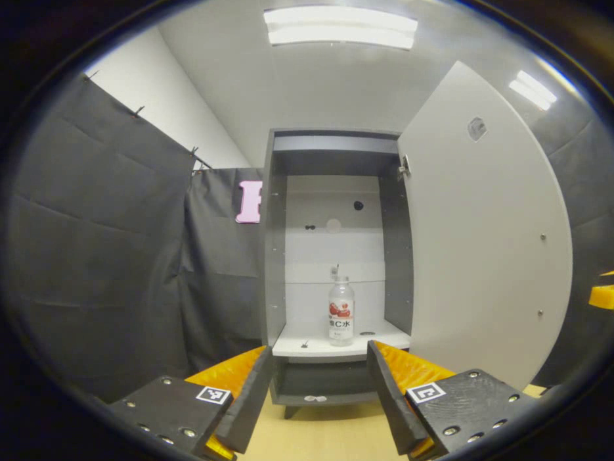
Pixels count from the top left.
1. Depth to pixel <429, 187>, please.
15.7 in
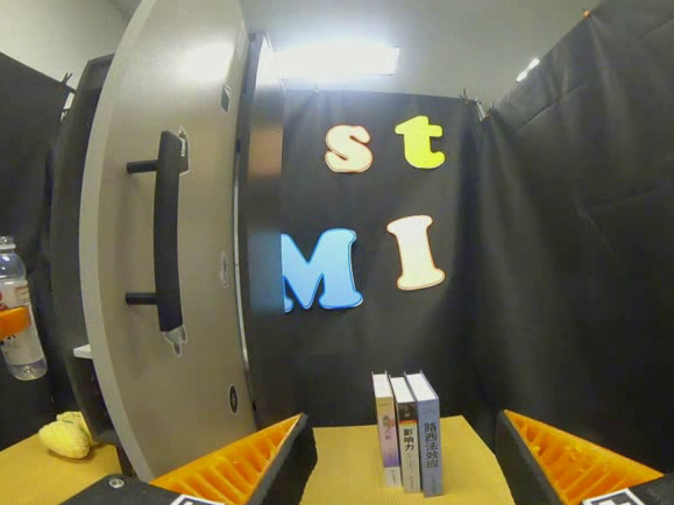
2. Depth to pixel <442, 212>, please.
51.1 in
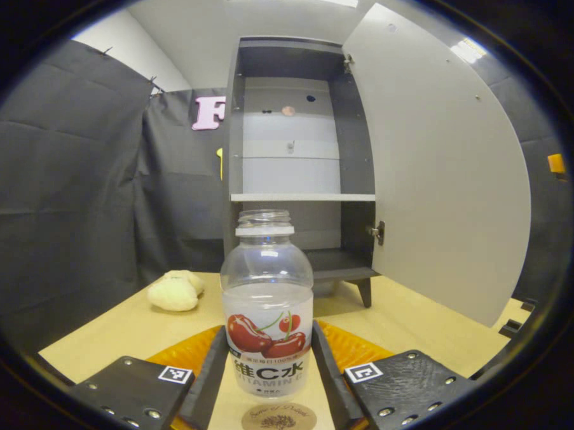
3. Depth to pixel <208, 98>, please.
49.1 in
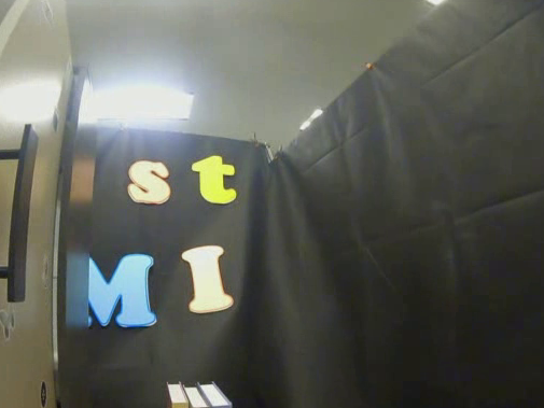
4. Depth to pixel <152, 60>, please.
96.4 in
